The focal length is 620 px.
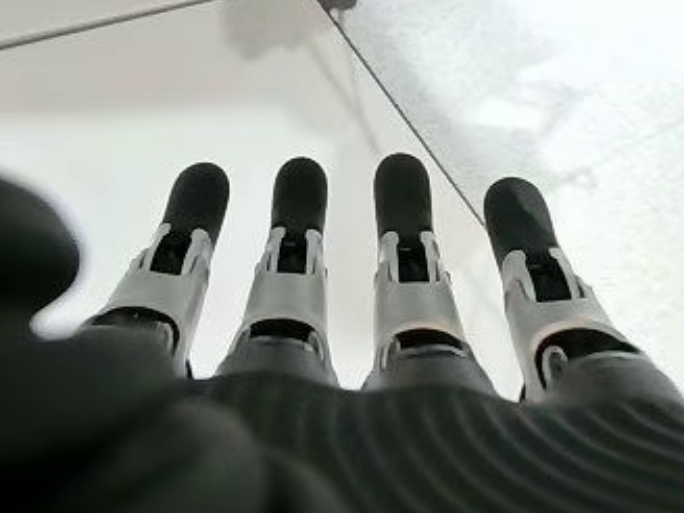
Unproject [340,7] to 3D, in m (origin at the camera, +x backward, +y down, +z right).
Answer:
(-0.548, -0.229, -0.001)

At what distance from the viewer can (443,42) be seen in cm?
54.5

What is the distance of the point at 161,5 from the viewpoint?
0.961 feet

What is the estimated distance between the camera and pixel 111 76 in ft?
0.789

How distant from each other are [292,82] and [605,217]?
35.0cm

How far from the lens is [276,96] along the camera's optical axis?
0.349m

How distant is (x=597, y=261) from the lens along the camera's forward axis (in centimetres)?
60.2

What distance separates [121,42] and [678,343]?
22.66 inches

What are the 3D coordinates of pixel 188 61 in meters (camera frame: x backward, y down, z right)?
(-0.291, -0.096, -0.076)

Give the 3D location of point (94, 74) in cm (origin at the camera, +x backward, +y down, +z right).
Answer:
(-23.2, -7.2, -9.8)

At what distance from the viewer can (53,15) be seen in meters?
0.225

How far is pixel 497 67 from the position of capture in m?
0.546

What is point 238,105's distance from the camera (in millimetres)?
311

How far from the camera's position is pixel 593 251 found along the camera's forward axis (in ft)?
1.968
